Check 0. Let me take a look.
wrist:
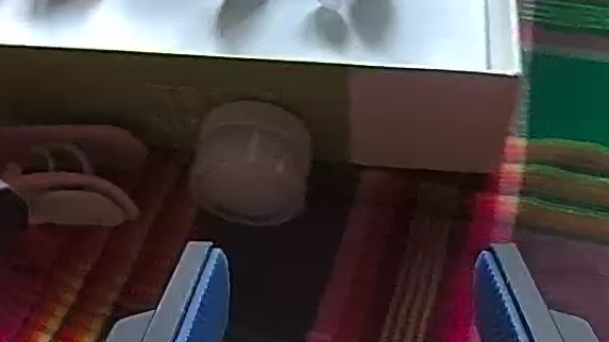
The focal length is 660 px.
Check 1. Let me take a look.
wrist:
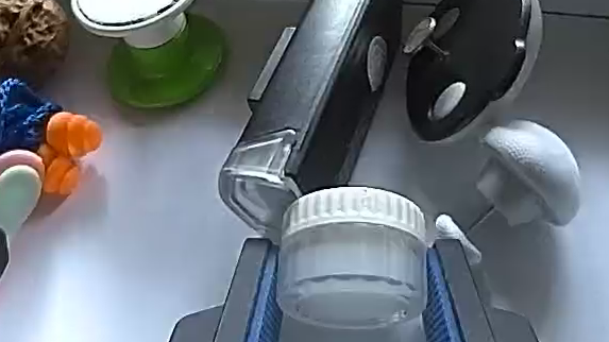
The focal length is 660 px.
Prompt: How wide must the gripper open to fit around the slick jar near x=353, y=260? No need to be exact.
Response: 26 mm

